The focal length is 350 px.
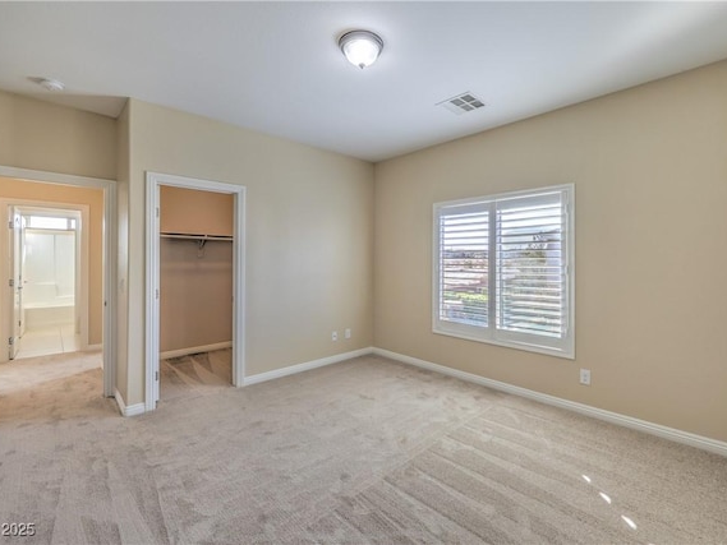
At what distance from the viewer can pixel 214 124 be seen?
363 centimetres

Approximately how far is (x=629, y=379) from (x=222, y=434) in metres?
3.36

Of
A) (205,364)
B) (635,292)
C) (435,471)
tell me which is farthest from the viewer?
(205,364)

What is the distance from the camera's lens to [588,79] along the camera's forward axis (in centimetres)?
271

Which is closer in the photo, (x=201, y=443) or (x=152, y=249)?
(x=201, y=443)

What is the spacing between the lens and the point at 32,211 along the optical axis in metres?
5.13

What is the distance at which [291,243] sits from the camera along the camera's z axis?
14.1 ft

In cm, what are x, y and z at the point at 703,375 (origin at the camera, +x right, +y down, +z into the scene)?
(251, 76, 250)

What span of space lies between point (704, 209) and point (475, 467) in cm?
250

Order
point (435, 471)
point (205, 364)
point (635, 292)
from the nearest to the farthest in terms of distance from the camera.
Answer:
point (435, 471) < point (635, 292) < point (205, 364)

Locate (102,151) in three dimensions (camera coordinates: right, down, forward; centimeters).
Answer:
(-262, -122, 355)

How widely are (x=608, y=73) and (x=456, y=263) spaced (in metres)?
2.21

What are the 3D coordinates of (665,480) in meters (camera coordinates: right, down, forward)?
(1.91, 1.32, 2.15)

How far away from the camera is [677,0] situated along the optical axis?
188 centimetres

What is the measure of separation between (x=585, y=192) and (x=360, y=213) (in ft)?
9.32

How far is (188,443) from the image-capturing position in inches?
104

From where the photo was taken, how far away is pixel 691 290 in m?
2.55

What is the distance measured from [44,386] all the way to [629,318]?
583cm

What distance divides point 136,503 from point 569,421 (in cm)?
320

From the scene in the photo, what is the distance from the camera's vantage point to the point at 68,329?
7163mm

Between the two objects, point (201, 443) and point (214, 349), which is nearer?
point (201, 443)

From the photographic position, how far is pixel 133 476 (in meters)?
2.23

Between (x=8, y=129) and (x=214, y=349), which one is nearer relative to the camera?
(x=8, y=129)
